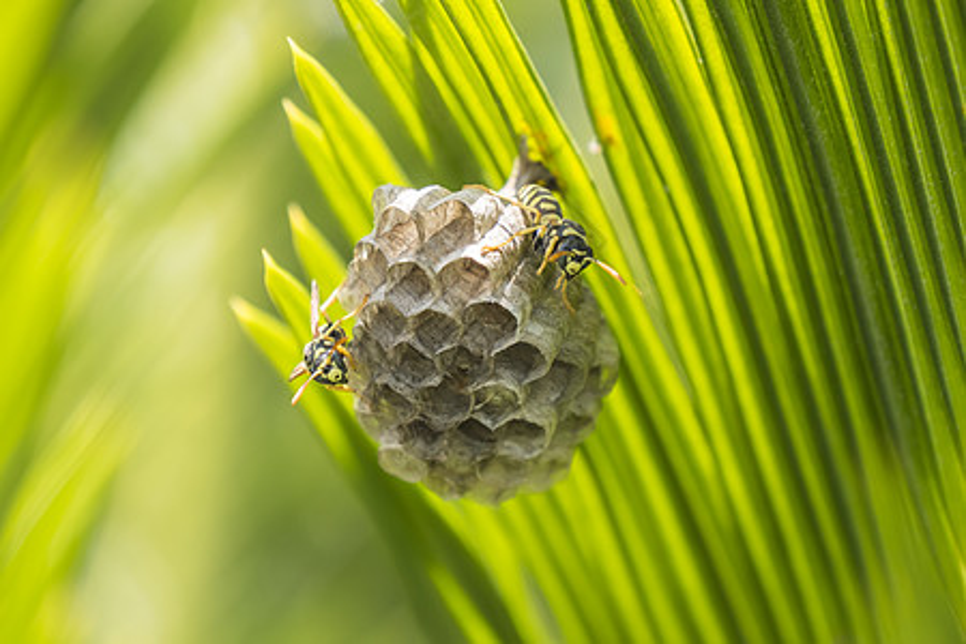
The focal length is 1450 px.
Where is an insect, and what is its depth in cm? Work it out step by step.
Position in the image: (552, 237)
Endpoints: (481, 185), (621, 282)
Size in the image = sqrt((621 - 481)^2 + (282 - 185)^2) = 170 px
Real size ≈ 2.1 cm
Depth = focal length * real size / size in the image = 1450 * 2.1 / 170 = 17.9 cm
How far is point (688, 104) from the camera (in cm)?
16.7
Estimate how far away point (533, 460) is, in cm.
18.2
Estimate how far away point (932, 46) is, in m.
0.15
